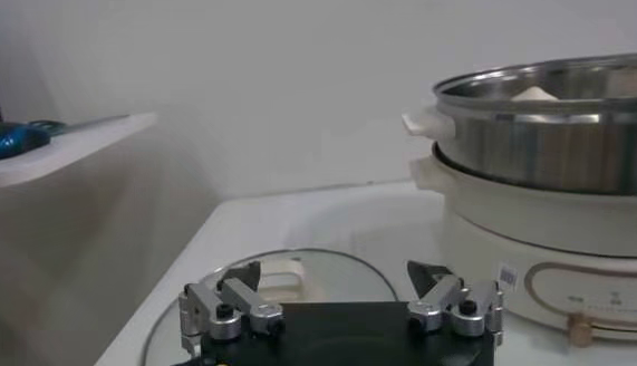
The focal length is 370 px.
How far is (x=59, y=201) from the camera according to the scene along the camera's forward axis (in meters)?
0.806

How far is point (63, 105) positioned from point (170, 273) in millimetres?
460

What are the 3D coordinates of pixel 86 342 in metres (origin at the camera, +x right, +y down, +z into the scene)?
(-0.609, 0.417, 0.949)

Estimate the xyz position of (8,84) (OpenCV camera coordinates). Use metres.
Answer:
(-0.622, -0.198, 0.722)

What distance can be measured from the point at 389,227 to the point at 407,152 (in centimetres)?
20.7

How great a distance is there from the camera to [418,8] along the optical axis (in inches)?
25.01

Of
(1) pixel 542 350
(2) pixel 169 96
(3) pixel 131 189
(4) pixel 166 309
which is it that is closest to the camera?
(1) pixel 542 350

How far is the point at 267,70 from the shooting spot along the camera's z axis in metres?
0.688

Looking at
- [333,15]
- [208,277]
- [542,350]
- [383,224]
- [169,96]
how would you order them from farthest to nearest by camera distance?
[169,96] → [333,15] → [383,224] → [208,277] → [542,350]

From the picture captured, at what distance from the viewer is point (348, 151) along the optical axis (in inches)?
28.96

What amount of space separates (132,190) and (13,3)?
1.319 feet

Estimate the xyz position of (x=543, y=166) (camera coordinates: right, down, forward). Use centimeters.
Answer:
(17.8, -1.3, 28.9)

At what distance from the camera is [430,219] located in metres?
0.589

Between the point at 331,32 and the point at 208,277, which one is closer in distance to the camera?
the point at 208,277

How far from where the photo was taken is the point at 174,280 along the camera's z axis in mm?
517

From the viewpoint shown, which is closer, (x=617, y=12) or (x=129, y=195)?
(x=617, y=12)

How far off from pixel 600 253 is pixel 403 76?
466 millimetres

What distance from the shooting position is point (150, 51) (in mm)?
688

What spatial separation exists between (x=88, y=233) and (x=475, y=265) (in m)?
0.826

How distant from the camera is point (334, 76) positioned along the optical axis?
0.685 m

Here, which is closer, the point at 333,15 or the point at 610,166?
the point at 610,166

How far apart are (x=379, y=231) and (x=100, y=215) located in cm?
63.2

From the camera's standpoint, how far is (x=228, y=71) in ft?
2.273
